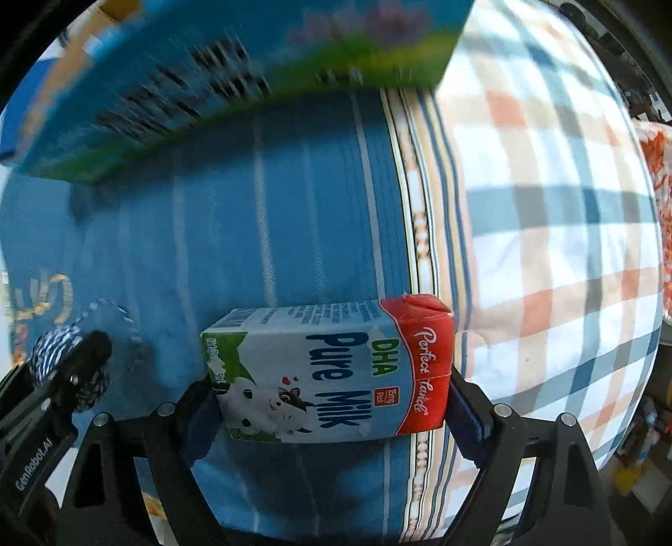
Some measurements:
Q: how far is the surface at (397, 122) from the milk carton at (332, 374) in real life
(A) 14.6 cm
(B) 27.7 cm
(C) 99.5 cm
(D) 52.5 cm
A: (A)
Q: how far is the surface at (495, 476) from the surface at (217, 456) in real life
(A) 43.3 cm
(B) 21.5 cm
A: (B)
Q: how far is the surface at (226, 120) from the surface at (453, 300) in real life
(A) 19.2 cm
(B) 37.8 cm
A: (A)
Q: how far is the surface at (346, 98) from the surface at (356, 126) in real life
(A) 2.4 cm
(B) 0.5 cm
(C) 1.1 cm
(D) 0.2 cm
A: (A)
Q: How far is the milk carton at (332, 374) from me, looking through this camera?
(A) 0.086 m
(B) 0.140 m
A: (A)
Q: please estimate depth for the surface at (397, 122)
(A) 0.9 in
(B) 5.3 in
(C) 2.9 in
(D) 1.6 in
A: (B)
